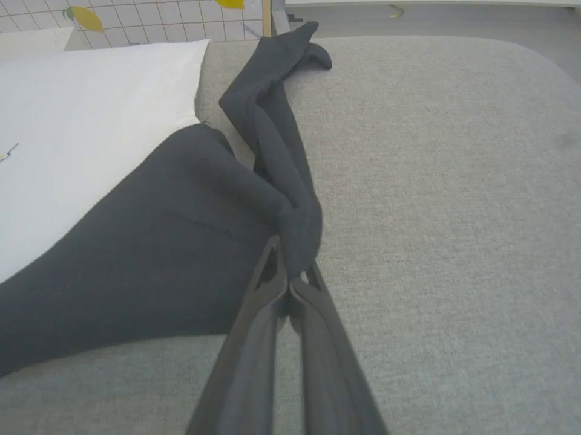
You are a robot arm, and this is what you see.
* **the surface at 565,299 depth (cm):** 18.2
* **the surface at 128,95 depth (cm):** 25.4
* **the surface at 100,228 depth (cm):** 16.5
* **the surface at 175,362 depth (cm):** 15.3
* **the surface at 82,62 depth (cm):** 28.1
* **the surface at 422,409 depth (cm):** 15.2
